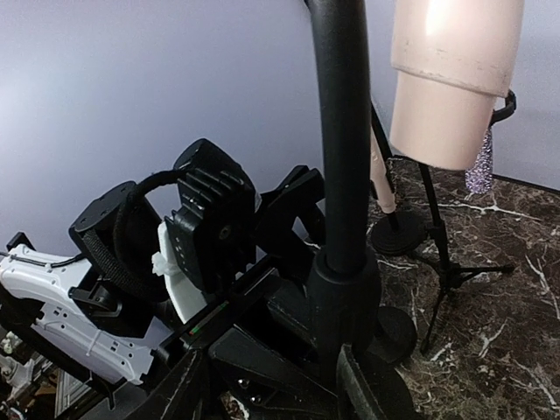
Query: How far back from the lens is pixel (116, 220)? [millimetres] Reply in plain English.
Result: About 169 millimetres from the camera.
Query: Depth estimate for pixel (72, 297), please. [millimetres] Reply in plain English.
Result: Pixel (72, 297) sits about 236 millimetres away.
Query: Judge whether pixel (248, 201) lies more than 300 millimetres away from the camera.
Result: nope
